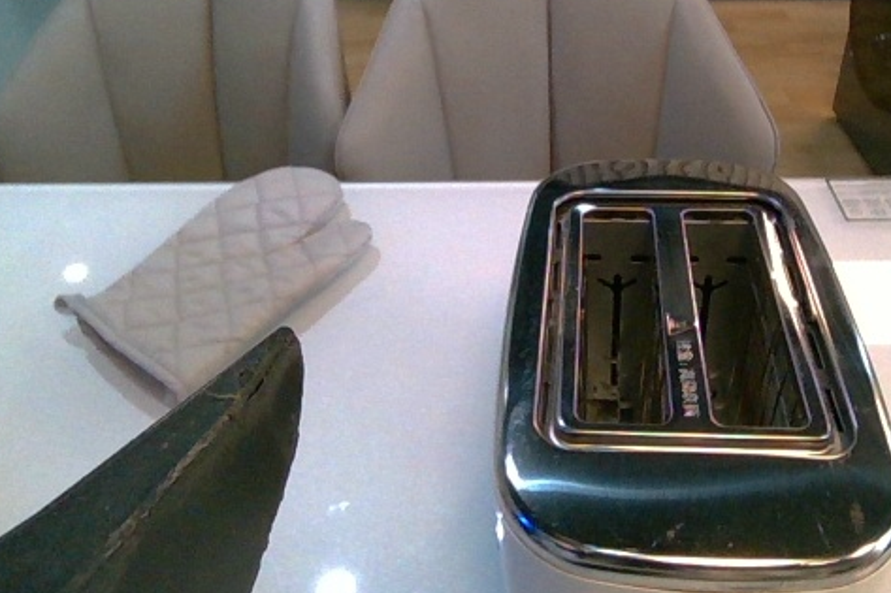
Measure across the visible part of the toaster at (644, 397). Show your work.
Real span ≈ 14.9 cm
Edges: (498, 397), (882, 397)
Apparent span = 882 − 498 = 384 px
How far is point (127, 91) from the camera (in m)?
0.955
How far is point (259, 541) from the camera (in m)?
0.087
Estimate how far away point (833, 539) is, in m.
0.240
